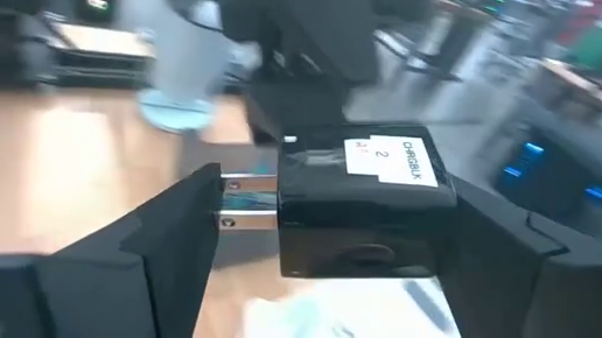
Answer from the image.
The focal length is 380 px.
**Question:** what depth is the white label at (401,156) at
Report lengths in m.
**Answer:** 0.090

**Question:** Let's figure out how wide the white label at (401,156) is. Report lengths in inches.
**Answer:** 0.5

